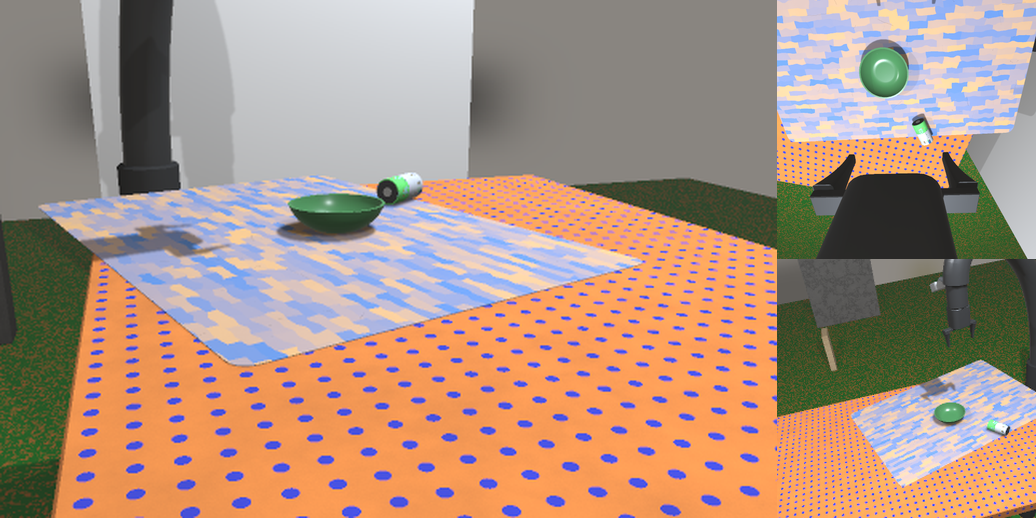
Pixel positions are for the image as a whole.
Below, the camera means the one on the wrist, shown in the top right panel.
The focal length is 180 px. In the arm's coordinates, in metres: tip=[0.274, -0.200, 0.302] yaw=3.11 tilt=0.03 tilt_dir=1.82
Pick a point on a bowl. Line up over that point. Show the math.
Bowl: at (884, 72)
Spot straight below the gripper: (902, 88)
Offset right in the picture ~ -0.041 m
Offset up in the picture ~ 0.031 m
Picture right, in the arm's axes = (cos(yaw), sin(yaw)) = (cos(3.11), sin(3.11)) = (-1.000, 0.032)
Picture up, in the arm's axes = (-sin(yaw), cos(yaw)) = (-0.032, -1.000)
Move = offset right * picture right + offset up * picture up = -0.041 * (-1.000, 0.032) + 0.031 * (-0.032, -1.000) = (0.040, -0.032) m
New position = tip + move = (0.274, -0.200) + (0.040, -0.032) = (0.314, -0.232) m
Length of the move = sqrt(0.040**2 + (-0.032)**2) = 0.051 m
Lined up before moving (within 0.02 m)? 0.051 >= 0.02, so no
